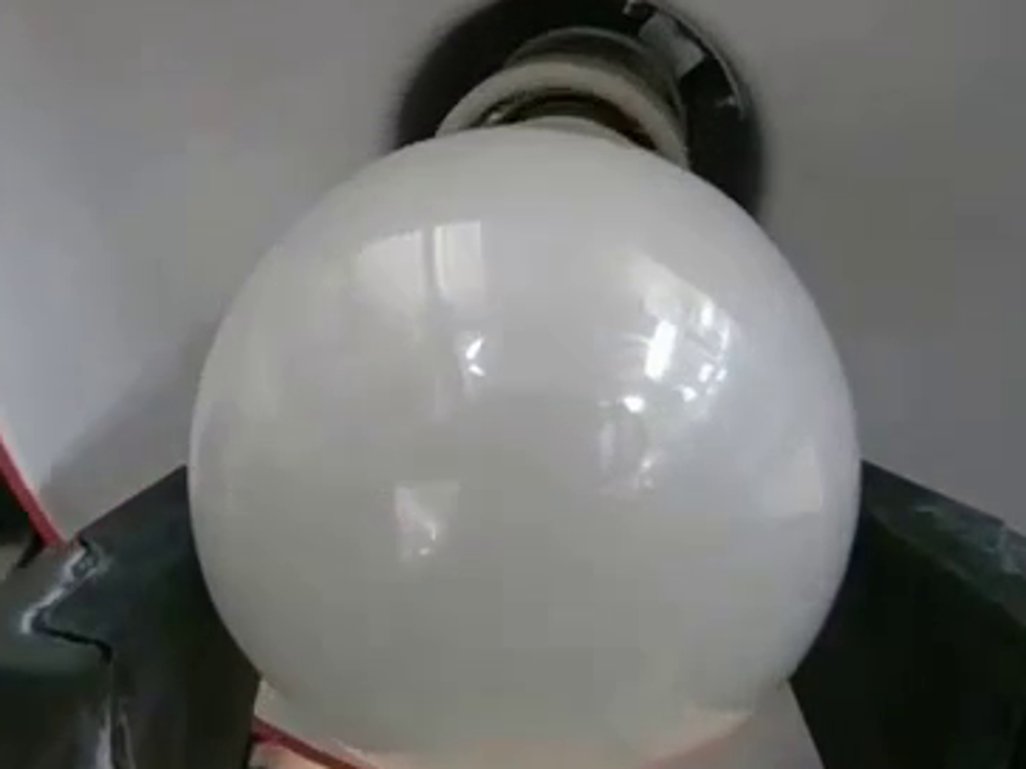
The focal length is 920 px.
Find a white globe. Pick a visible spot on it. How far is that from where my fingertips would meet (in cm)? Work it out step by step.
Where the fingertips would meet: at (518, 456), depth ≈ 10.9 cm
White globe: at (521, 467), depth ≈ 6.6 cm
Ahead = object depth - fingertip depth = 6.6 - 10.9 = -4.3 cm
Right of the fingertips ≈ -0.4 cm
Down from the fingertips ≈ -0.6 cm
Distance = √(ahead² + right² + down²) = √((-4.3)² + (-0.4)² + (-0.6)²) = 4.4 cm
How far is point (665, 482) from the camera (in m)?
0.066
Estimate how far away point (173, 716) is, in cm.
6.9
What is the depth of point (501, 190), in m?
0.073
